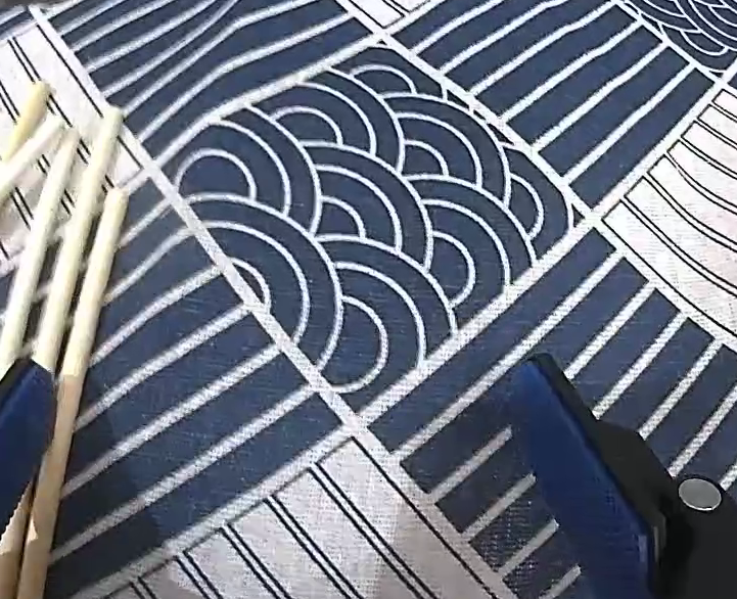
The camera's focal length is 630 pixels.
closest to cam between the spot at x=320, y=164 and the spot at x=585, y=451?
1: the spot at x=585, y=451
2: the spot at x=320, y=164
1: the spot at x=585, y=451

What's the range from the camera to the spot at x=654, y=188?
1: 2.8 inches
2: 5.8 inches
2: 5.8 inches

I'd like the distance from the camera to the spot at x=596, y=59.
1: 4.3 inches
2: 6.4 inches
2: 6.4 inches

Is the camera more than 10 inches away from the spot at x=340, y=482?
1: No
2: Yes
1: No

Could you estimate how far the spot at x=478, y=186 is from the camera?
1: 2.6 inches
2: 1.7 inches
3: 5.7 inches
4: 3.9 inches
3: 5.7 inches

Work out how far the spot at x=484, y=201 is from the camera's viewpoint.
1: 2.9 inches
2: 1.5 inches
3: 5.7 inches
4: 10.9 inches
3: 5.7 inches

